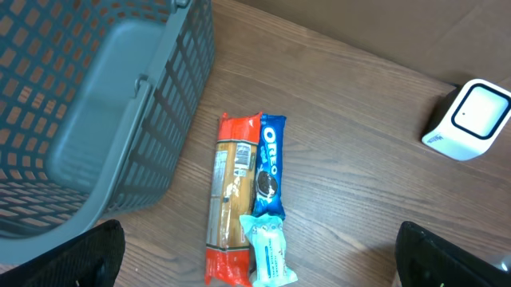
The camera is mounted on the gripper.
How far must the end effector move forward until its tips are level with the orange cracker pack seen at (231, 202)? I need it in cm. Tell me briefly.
Around 27.3 centimetres forward.
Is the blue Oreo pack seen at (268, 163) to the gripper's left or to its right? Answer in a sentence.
I'm going with right.
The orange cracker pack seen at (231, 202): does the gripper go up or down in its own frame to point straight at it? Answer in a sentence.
For pointing at the orange cracker pack seen at (231, 202), the required vertical shift in gripper coordinates is down.
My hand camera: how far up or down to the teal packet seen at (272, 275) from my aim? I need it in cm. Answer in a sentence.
The teal packet seen at (272, 275) is 29.6 centimetres down.
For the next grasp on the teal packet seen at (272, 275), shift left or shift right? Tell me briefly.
Right.
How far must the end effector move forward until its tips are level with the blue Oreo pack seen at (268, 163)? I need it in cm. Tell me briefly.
The blue Oreo pack seen at (268, 163): 32.9 centimetres.
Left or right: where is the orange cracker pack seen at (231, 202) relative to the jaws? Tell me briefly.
The orange cracker pack seen at (231, 202)? left.
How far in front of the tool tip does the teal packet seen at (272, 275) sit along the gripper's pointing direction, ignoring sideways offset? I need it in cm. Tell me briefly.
Looks like 20.6 centimetres.
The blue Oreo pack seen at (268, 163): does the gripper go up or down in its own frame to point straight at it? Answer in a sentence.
In the end effector's frame, pointing straight at the blue Oreo pack seen at (268, 163) requires the gripper to move down.
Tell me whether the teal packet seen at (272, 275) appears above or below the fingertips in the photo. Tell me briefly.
The teal packet seen at (272, 275) appears below the fingertips in the photo.
